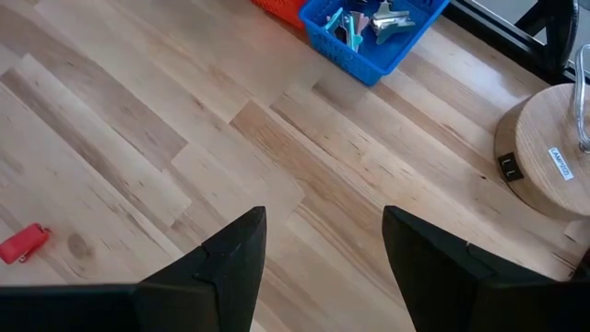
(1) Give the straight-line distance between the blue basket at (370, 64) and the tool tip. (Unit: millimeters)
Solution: 223 millimetres
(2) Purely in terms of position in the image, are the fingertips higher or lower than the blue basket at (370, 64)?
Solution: lower
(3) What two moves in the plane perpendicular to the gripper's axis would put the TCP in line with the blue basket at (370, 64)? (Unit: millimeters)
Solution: right: 57 millimetres / up: 46 millimetres
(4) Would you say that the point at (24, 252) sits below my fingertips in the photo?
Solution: yes
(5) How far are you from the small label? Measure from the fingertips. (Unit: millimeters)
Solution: 304 millimetres
